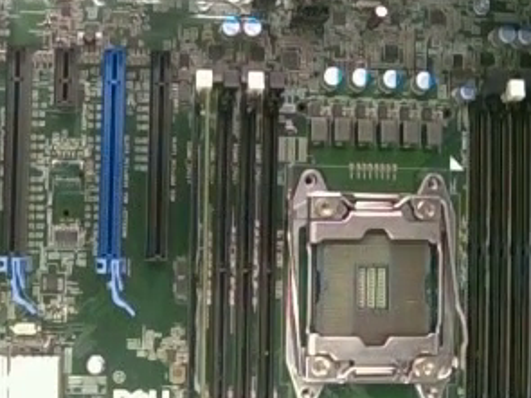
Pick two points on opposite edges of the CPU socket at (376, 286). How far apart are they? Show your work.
True size ≈ 8.4 cm
Endpoints: (376, 193), (376, 382)
Size in pixels = 382 - 193 = 189 px
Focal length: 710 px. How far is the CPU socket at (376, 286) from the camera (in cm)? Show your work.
Depth = focal length · true size / size in pixels = 710 · 8.4 / 189 = 31.6 cm
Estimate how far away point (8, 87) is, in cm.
30.7
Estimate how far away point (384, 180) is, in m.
0.322
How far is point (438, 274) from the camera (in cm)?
31.7
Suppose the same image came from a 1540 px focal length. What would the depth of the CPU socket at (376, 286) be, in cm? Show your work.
Depth = focal length · true size / size in pixels = 1540 · 8.4 / 189 = 68.4 cm
